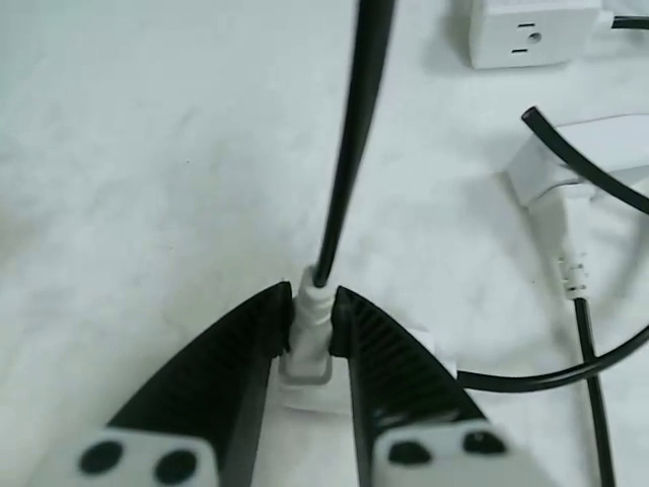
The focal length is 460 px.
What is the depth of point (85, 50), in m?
0.271
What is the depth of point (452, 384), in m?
0.094
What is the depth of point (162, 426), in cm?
8.0
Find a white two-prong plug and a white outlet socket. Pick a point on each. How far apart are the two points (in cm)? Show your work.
White two-prong plug: pixel (306, 340), depth: about 12.8 cm
White outlet socket: pixel (529, 30), depth: about 20.1 cm
Offset in the image plane: about 15.2 cm
Depth offset = 20.1 - 12.8 = 7.3 cm
Distance = sqrt(offset in the image plane^2 + depth offset^2) = sqrt(15.2^2 + 7.3^2) = 16.9 cm
